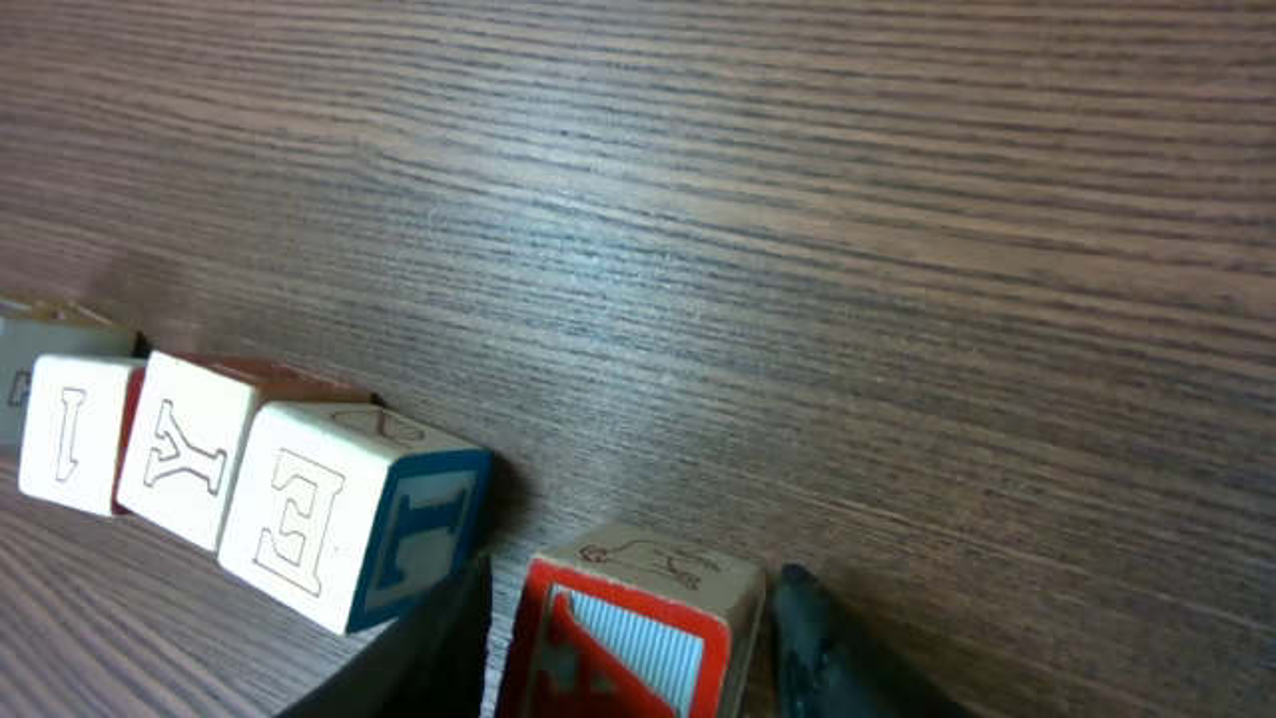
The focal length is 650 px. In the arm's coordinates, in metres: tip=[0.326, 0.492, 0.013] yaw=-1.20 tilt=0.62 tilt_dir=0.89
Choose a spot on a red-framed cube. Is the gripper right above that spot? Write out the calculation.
Red-framed cube: pixel (601, 649)
Spot straight below the gripper: (630, 594)
Gap right in the picture ≈ -0.001 m
Gap up in the picture ≈ -0.004 m
Picture right, in the arm's axes = (cos(yaw), sin(yaw)) = (cos(-1.20), sin(-1.20)) = (0.362, -0.932)
Picture up, in the arm's axes = (-sin(yaw), cos(yaw)) = (0.932, 0.362)
Move = gap right × picture right + gap up × picture up = -0.001 × (0.362, -0.932) + (-0.004) × (0.932, 0.362) = (-0.004, -0.001) m
Goal = tip + move = (0.326, 0.492) + (-0.004, -0.001) = (0.322, 0.491) m
Length of the move = √((-0.004)² + (-0.001)²) = 0.004 m
Lined up (within 0.02 m)? 0.004 < 0.02, so yes
